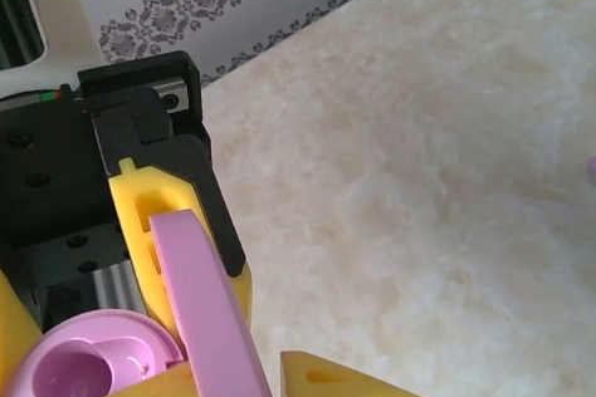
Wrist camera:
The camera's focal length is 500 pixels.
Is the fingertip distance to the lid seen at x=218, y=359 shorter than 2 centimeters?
No.

